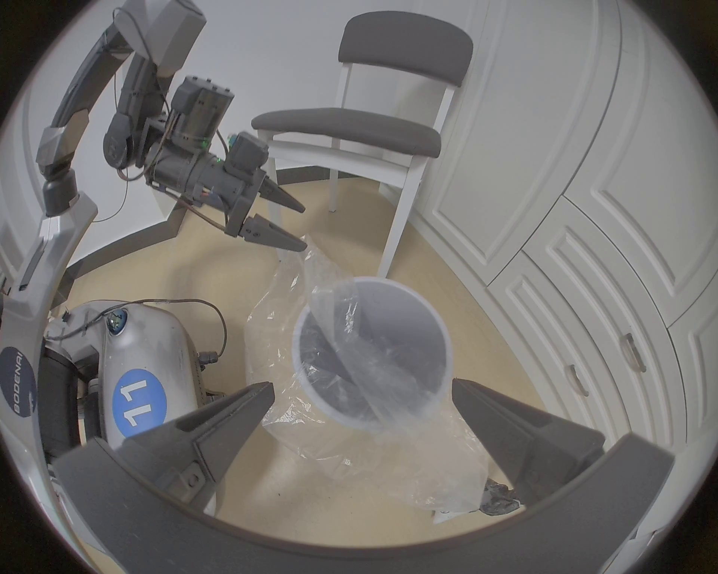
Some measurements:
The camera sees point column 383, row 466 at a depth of 12.8 in.
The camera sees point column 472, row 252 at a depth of 23.6 in.
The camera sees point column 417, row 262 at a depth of 28.6 in.
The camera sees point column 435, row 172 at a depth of 25.0 in.
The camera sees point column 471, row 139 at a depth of 17.9 in.
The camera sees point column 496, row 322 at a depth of 22.7 in.
